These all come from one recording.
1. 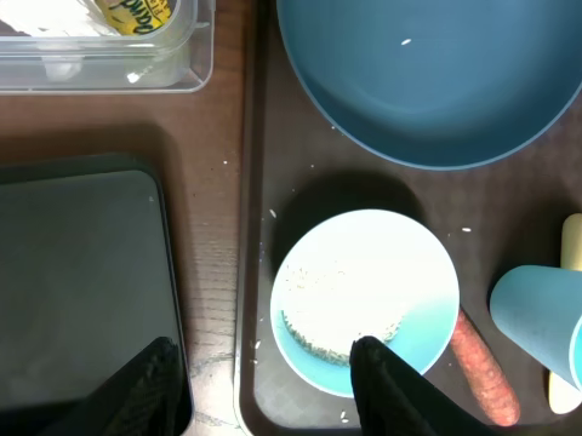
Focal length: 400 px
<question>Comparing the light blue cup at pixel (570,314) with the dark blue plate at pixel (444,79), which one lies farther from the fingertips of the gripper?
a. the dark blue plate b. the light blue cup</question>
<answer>a</answer>
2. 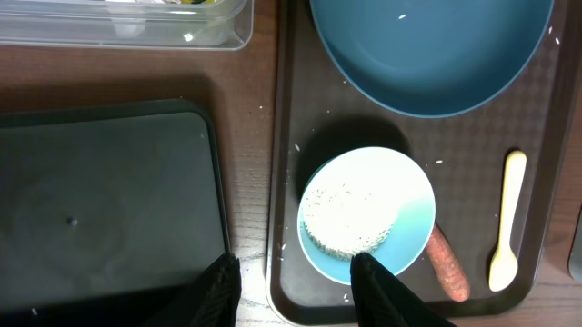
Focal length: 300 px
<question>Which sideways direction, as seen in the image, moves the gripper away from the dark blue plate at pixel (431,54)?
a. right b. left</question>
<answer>b</answer>
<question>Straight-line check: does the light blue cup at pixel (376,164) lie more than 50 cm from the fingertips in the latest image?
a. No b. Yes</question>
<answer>a</answer>
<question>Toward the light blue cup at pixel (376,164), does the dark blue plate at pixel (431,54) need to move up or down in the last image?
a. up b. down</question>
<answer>b</answer>
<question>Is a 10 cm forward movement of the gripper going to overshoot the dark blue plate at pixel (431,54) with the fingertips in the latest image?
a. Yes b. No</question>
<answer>b</answer>
